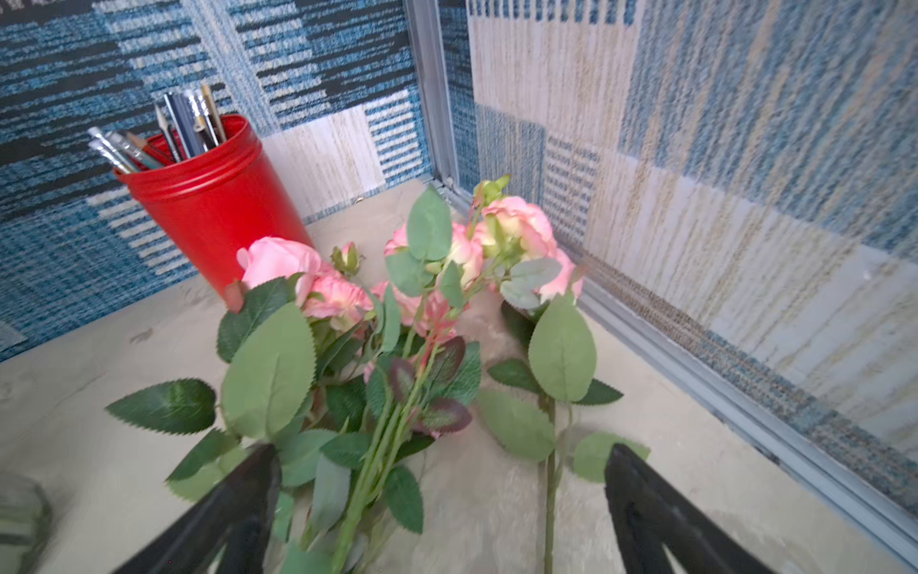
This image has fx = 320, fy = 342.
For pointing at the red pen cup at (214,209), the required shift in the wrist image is up.
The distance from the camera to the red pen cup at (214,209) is 26.6 centimetres.
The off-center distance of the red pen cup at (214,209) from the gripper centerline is 20.0 centimetres to the left.
